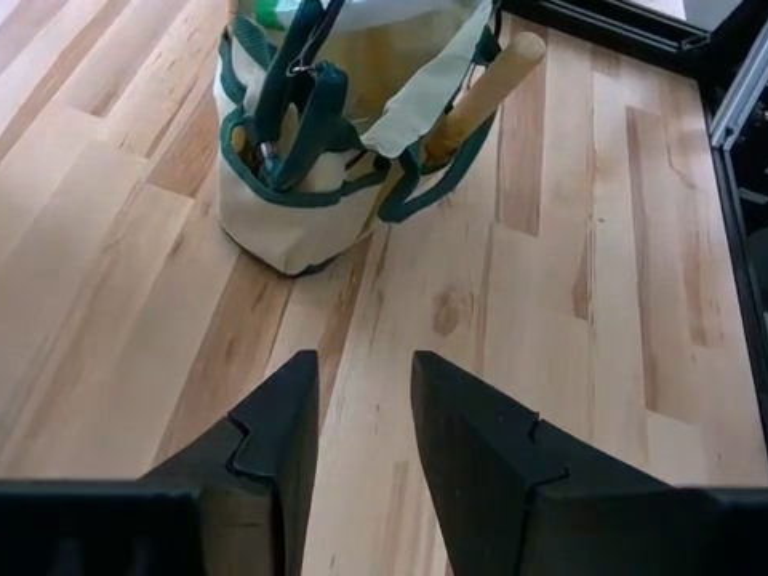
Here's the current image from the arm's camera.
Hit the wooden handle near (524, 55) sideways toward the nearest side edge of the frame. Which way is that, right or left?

Right.

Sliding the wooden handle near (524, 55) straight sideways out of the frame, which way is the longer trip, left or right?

Left.

